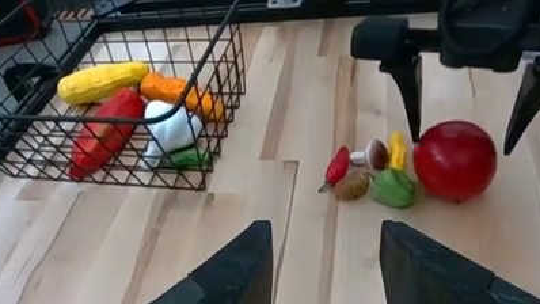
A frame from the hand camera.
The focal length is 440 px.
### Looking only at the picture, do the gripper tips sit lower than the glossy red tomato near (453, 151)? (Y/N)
Y

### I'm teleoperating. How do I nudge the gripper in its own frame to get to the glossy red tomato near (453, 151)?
4.9 in to the right, then 2.4 in down, then 9.7 in forward

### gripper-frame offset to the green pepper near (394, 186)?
3.2 in to the right, then 3.8 in down, then 10.1 in forward

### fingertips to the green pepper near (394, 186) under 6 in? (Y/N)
N

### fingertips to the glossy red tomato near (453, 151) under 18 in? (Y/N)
Y

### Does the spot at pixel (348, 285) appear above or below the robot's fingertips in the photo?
below

